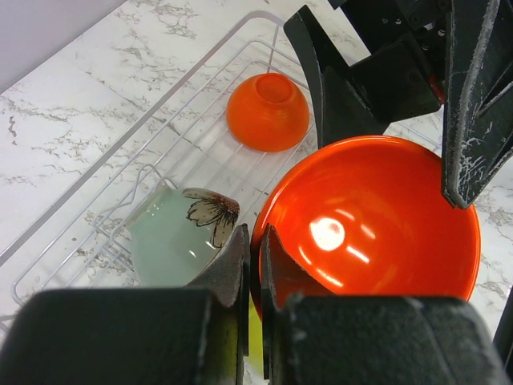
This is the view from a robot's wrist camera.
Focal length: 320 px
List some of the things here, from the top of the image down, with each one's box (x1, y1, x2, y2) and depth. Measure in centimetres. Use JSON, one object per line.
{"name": "white wire dish rack", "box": [0, 11, 317, 333], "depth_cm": 37.1}
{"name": "light green cup", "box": [127, 183, 240, 287], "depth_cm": 26.0}

